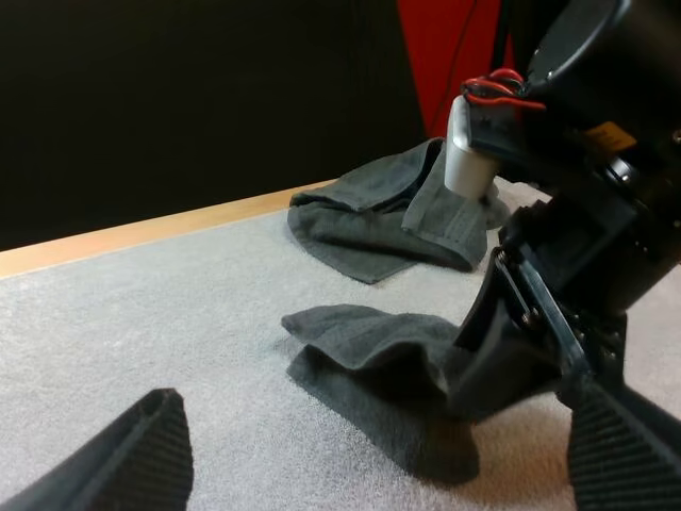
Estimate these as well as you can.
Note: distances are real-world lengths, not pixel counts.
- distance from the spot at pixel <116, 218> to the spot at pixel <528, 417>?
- I'd say 59.8 centimeters.
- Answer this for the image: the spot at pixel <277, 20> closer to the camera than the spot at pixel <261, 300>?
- no
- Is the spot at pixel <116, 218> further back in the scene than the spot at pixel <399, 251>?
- yes
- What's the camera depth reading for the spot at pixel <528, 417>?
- I'd estimate 51.8 centimeters.
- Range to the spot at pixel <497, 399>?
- About 34.5 centimeters.
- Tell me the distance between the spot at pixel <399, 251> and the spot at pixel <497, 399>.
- I get 37.4 centimeters.
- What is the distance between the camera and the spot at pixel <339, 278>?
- The depth is 68.2 centimeters.
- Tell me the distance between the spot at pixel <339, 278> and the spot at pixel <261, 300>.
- My estimate is 9.0 centimeters.
